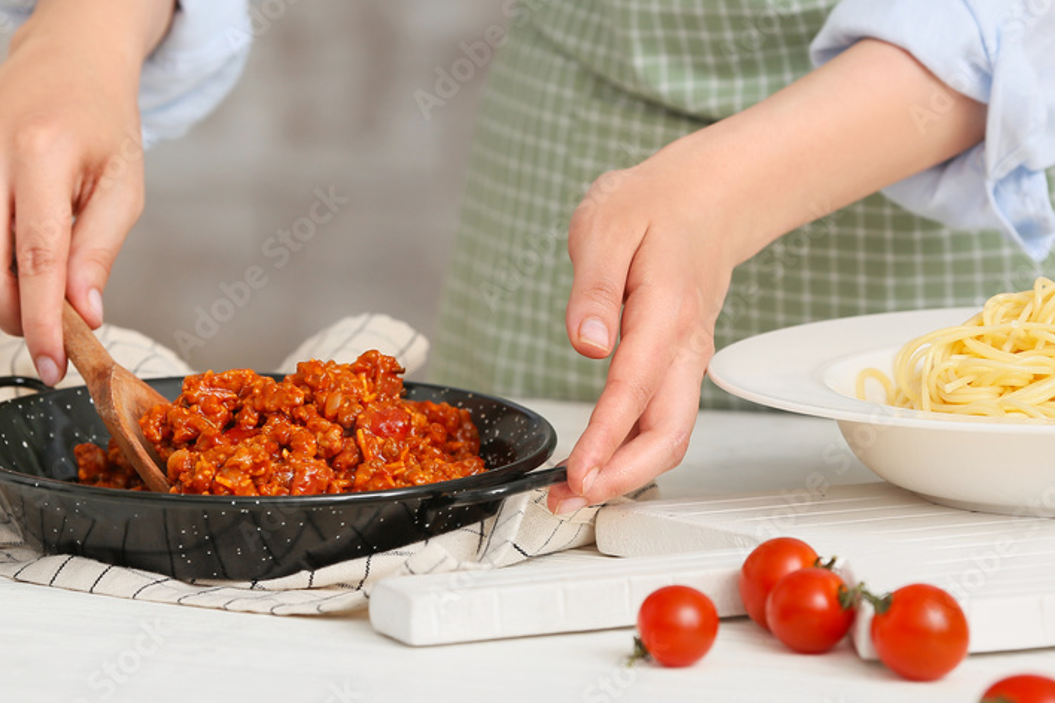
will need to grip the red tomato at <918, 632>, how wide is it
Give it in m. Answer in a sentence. The red tomato at <918, 632> measures 0.033m across.
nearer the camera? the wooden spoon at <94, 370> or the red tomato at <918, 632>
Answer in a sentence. Of the red tomato at <918, 632> and the wooden spoon at <94, 370>, the one nearer the lens is the red tomato.
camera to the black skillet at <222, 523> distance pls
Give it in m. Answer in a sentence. The distance between the camera and the black skillet at <222, 523> comes out to 0.864m.
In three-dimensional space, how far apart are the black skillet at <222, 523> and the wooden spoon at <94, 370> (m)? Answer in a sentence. As the crow flies, the black skillet at <222, 523> to the wooden spoon at <94, 370> is 0.148m.
